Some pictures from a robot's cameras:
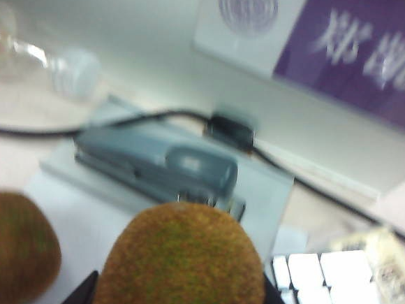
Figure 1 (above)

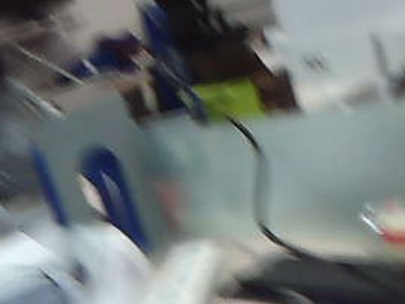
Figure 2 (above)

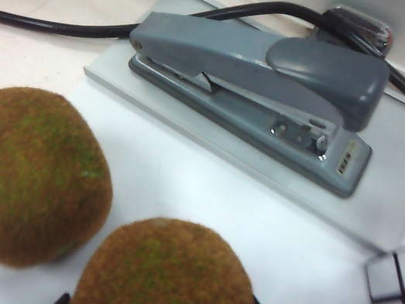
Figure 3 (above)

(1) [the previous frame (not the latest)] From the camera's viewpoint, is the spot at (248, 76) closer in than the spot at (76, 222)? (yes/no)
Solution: No.
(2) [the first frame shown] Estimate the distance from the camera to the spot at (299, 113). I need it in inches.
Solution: Roughly 9.3 inches.
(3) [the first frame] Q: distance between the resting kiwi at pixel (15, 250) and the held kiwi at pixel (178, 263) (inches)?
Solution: Roughly 4.9 inches.
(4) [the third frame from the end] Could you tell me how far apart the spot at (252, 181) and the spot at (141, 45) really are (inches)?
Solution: Roughly 5.6 inches.
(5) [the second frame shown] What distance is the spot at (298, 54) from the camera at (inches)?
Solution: Roughly 41.7 inches.
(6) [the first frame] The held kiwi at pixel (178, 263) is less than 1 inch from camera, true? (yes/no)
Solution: No.
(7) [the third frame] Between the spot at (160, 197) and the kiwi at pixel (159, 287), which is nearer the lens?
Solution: The kiwi at pixel (159, 287).
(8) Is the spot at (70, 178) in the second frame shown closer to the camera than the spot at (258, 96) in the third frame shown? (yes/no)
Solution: No.
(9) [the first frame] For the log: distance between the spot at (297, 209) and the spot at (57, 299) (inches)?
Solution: Roughly 7.2 inches.
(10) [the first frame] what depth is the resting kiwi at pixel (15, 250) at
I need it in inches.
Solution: Roughly 6.5 inches.
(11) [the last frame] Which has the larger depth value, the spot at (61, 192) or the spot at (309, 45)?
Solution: The spot at (309, 45).
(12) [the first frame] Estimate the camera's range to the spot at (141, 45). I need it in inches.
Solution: Roughly 10.2 inches.
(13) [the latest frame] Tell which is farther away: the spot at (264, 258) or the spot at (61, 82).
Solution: The spot at (61, 82).
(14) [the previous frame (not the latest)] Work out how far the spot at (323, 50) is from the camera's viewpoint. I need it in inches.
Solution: Roughly 39.6 inches.
